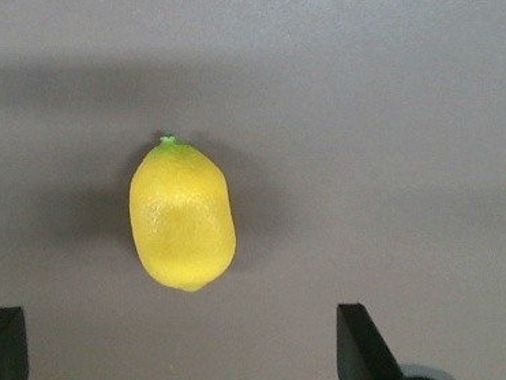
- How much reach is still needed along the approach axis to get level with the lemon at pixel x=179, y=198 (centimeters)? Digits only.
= 13.0
